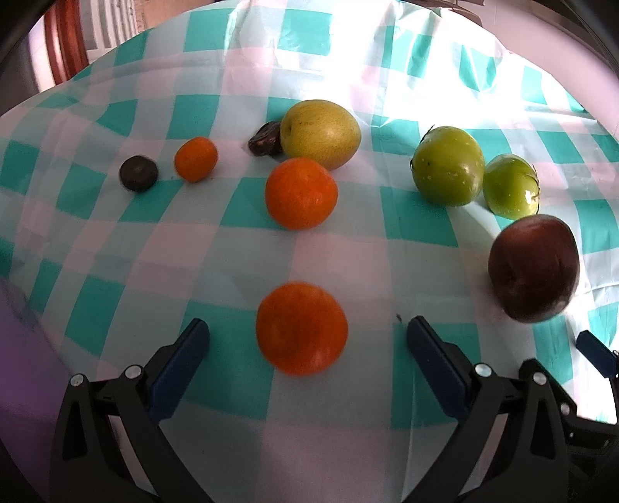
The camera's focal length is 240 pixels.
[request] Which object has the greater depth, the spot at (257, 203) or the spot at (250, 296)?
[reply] The spot at (257, 203) lies farther out.
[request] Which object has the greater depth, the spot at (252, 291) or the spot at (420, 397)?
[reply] The spot at (252, 291) lies farther out.
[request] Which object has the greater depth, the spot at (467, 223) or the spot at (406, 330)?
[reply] The spot at (467, 223) lies farther out.
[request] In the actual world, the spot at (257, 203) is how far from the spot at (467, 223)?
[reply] About 16.5 centimetres.
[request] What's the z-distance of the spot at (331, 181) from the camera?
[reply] Looks like 13.8 centimetres.
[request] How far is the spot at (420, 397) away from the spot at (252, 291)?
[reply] About 10.6 centimetres.
